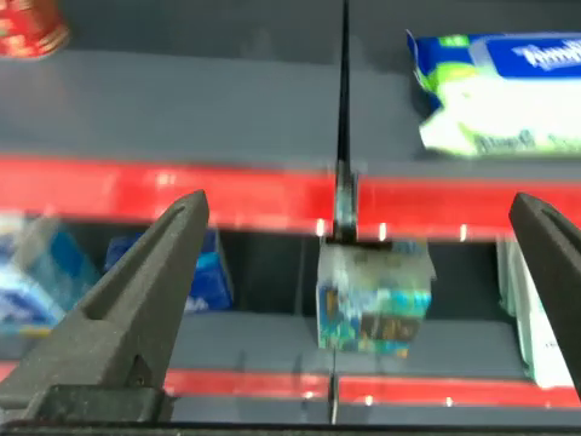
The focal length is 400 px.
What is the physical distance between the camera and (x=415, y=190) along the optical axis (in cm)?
26.6

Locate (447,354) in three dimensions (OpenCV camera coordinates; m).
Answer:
(0.245, 0.212, 0.601)

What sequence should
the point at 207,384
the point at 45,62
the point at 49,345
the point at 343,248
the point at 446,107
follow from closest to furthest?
the point at 49,345 < the point at 446,107 < the point at 45,62 < the point at 343,248 < the point at 207,384

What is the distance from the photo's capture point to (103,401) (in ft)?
0.217

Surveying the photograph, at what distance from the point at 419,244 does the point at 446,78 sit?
257 mm

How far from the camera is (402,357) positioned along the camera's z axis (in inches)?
23.62

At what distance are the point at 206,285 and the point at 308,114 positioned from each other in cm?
37.5

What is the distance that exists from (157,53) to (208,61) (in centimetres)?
5.0

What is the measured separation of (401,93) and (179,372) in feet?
1.660

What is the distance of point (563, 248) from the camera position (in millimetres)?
92

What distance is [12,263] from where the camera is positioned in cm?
51.4

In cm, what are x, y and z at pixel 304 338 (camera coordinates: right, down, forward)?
(2.4, 19.0, 63.1)

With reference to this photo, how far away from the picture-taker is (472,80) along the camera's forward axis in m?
0.262

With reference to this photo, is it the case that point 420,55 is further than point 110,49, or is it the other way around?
point 110,49

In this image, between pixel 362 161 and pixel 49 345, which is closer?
pixel 49 345

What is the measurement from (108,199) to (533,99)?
0.958ft

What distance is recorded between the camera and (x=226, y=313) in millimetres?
667

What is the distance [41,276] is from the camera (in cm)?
55.9

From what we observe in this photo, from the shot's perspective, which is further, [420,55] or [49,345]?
[420,55]

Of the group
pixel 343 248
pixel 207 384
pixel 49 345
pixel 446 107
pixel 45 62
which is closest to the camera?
pixel 49 345

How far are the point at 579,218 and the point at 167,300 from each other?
0.285 meters

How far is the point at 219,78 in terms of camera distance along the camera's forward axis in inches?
13.78

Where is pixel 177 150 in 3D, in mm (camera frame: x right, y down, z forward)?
(-77, -47, 288)
